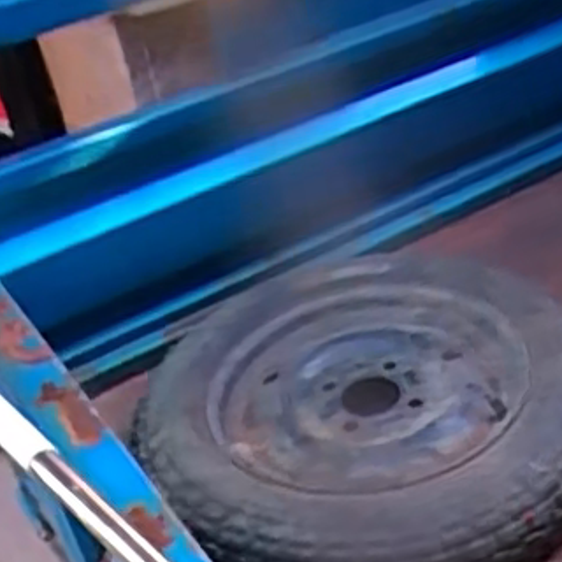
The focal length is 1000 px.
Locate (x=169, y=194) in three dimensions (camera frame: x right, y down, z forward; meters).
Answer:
(-0.123, -0.097, 1.145)

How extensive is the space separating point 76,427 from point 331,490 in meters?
0.294

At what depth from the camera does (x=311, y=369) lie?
41.77 inches

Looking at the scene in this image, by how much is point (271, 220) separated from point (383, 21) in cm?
27.1

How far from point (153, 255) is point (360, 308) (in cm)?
24.5

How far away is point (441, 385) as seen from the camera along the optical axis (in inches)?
38.96

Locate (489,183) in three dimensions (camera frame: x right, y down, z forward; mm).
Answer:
(280, -132, 1340)

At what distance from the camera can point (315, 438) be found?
0.983 meters

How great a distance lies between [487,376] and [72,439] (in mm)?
457

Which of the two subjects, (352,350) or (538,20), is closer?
(352,350)

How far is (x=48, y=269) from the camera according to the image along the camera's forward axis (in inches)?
43.74

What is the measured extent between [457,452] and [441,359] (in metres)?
0.136

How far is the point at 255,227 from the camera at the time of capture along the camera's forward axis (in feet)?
4.032

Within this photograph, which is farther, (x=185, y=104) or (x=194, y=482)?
(x=185, y=104)

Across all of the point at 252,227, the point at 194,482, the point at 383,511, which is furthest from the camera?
the point at 252,227

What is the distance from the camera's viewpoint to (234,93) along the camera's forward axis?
3.732ft

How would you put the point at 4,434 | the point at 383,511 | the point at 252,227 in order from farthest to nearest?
the point at 252,227, the point at 383,511, the point at 4,434

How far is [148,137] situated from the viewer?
1084 millimetres

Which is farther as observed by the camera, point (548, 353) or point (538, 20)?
point (538, 20)

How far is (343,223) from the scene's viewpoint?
1278 millimetres

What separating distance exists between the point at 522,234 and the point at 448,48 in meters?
0.262

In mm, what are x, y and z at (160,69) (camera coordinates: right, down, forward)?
(-151, -268, 1308)

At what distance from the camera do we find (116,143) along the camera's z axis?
105.0 centimetres
